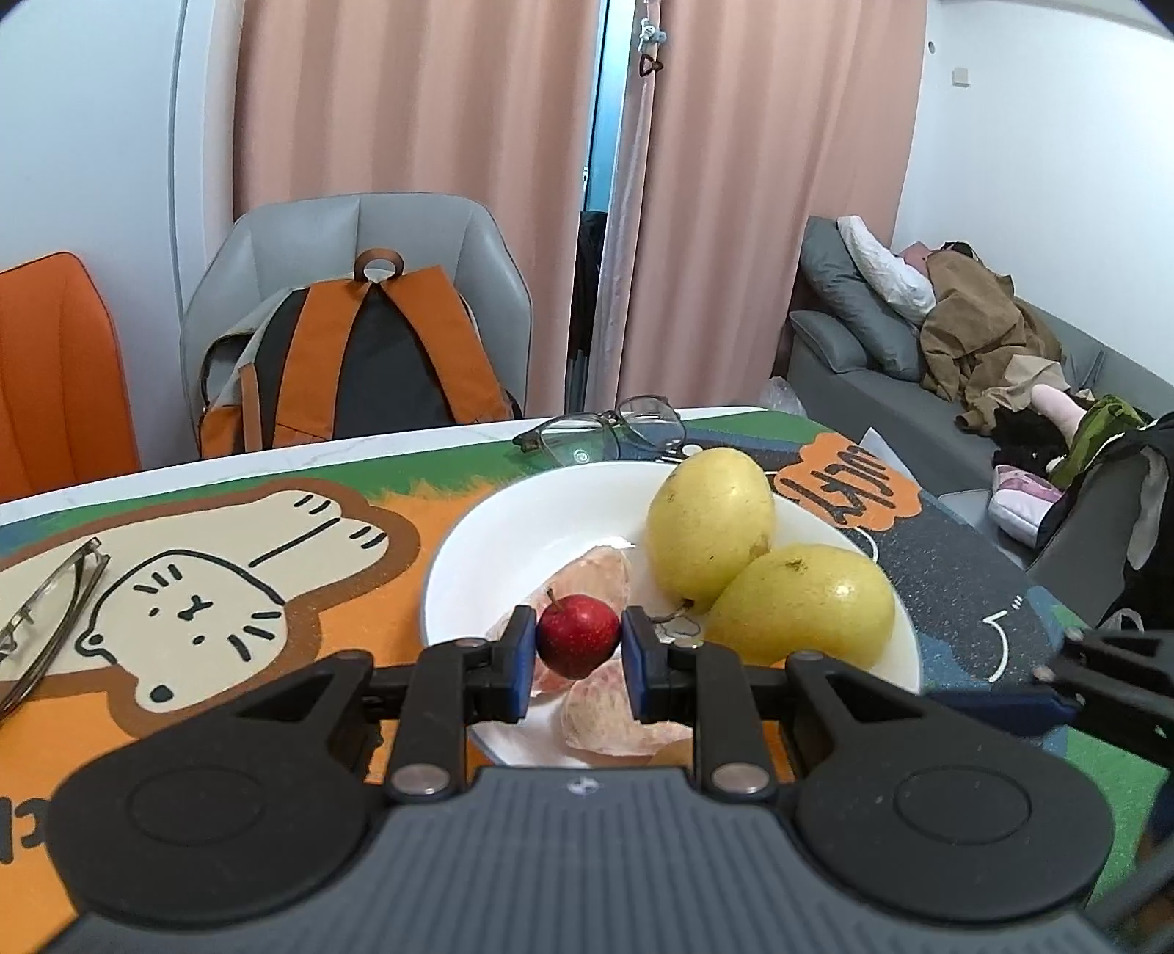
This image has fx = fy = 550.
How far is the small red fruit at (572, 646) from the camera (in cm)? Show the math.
Actual size ≈ 2.3 cm
Opposite edges: (563, 677), (589, 596)
Size in pixels = sqrt((589 - 563)^2 + (677 - 596)^2) = 85 px
Depth = focal length * actual size / size in pixels = 550 * 2.3 / 85 = 14.9 cm
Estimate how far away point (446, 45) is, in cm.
96.9
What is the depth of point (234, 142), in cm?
86.8
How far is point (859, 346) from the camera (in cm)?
176.0
